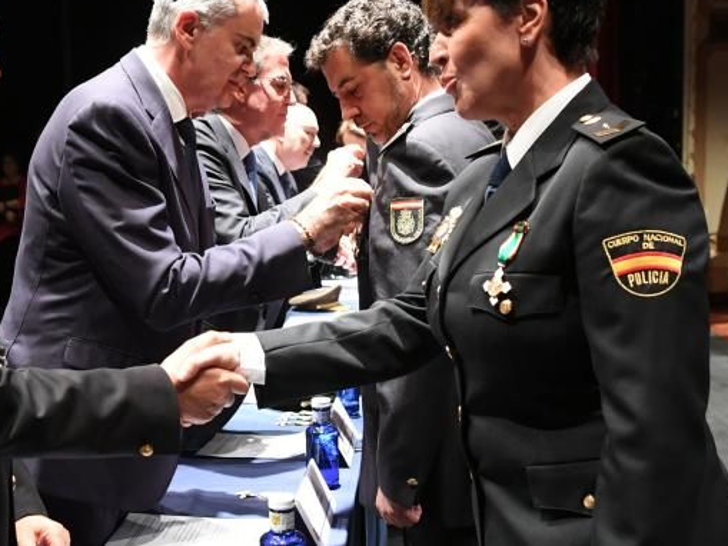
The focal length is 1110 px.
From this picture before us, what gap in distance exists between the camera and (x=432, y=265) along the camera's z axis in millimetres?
1761

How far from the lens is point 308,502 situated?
6.43ft

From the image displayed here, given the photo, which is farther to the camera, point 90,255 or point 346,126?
point 346,126

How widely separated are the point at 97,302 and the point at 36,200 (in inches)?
8.4

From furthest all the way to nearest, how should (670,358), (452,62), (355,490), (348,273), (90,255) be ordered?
(348,273) → (355,490) → (90,255) → (452,62) → (670,358)

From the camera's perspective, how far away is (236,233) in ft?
9.88

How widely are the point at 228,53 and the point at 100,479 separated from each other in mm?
859

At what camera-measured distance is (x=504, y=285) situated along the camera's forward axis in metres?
1.38

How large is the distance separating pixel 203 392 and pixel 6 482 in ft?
1.00

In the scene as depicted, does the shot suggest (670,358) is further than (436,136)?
No

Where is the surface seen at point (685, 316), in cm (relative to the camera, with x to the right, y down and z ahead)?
(37, 5, 128)

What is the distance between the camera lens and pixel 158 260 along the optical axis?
1.95m

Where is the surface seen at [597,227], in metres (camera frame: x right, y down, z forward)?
(0.27, -0.05, 1.30)

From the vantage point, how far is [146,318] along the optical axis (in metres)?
1.98

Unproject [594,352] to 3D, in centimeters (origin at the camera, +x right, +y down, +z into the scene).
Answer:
(27, 9, 129)

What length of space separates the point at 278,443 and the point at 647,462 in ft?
5.05

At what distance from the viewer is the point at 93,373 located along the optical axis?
1.49 meters

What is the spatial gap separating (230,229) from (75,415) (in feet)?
5.36

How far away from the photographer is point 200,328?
95.7 inches

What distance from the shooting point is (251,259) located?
209 centimetres

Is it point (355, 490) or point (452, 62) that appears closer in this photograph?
point (452, 62)

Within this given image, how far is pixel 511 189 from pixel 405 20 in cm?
114

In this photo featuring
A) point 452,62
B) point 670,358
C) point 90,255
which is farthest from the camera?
point 90,255
